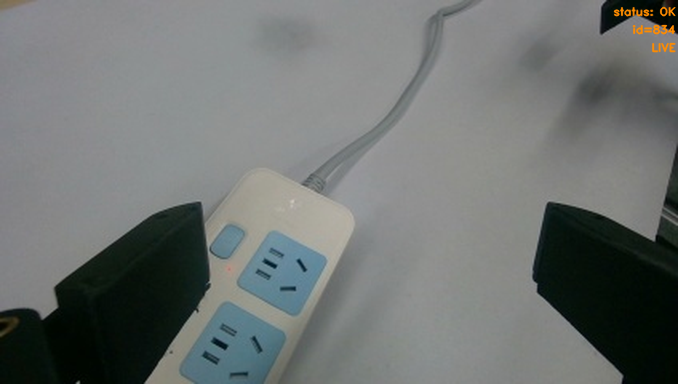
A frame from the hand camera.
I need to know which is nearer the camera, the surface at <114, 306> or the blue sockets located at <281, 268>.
the surface at <114, 306>
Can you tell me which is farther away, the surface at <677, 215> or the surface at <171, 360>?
the surface at <677, 215>
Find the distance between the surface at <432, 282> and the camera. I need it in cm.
21.6 cm
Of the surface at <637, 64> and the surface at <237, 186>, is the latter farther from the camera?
nope
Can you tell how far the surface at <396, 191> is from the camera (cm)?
24.8 cm
